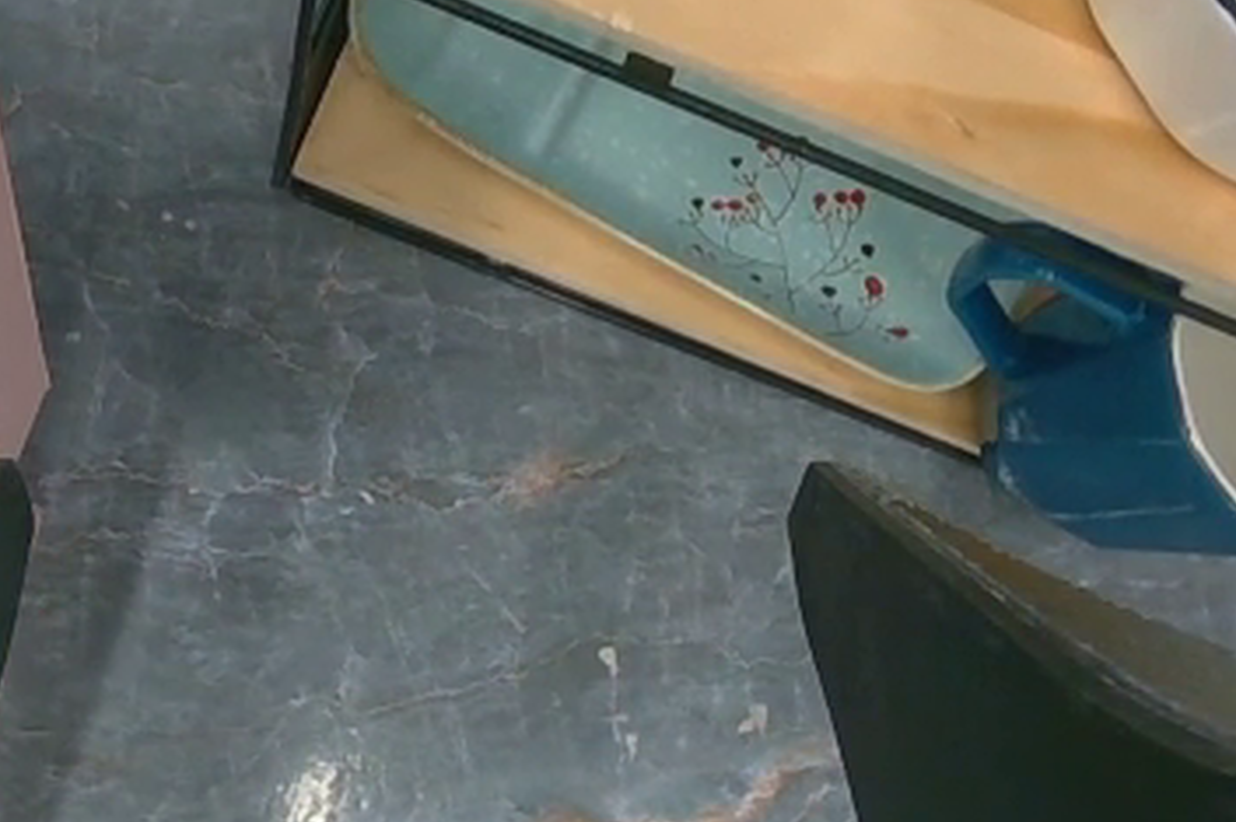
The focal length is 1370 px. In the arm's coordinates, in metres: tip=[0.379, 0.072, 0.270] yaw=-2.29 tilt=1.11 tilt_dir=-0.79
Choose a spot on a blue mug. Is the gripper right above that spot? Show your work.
Blue mug: at (1157, 431)
Spot straight below the gripper: (295, 584)
Gap right in the picture ~ 0.191 m
Gap up in the picture ~ 0.029 m
Picture right, in the arm's axes = (cos(yaw), sin(yaw)) = (cos(-2.29), sin(-2.29)) = (-0.659, -0.752)
Picture up, in the arm's axes = (-sin(yaw), cos(yaw)) = (0.752, -0.659)
Move = gap right * picture right + gap up * picture up = 0.191 * (-0.659, -0.752) + 0.029 * (0.752, -0.659) = (-0.104, -0.163) m
Goal = tip + move = (0.379, 0.072) + (-0.104, -0.163) = (0.275, -0.091) m
Length of the move = sqrt((-0.104)**2 + (-0.163)**2) = 0.193 m
Lined up (within 0.02 m)? 0.193 >= 0.02, so no
